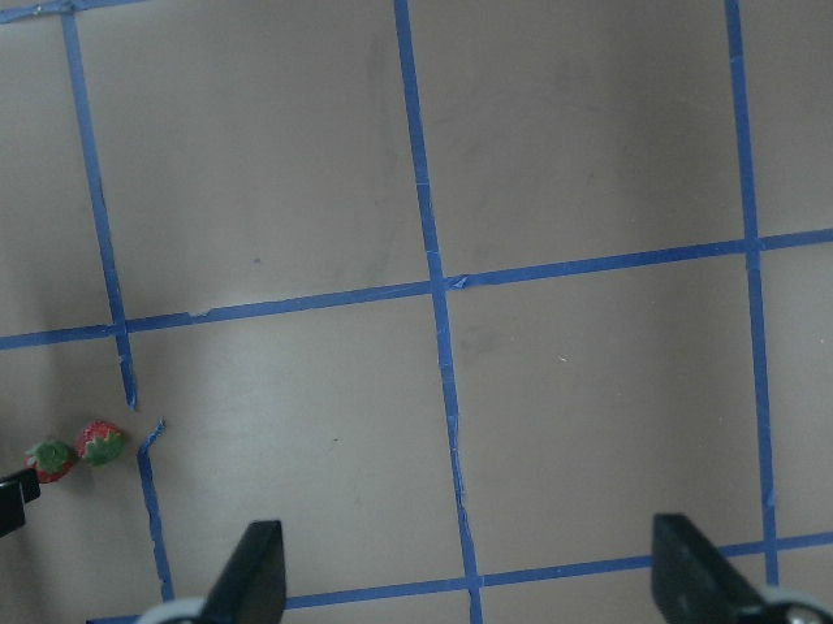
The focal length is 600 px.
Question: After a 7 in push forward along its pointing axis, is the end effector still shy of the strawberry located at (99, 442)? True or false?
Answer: true

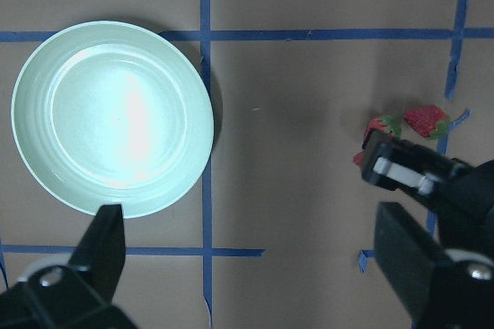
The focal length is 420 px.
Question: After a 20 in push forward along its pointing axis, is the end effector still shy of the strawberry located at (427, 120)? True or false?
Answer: false

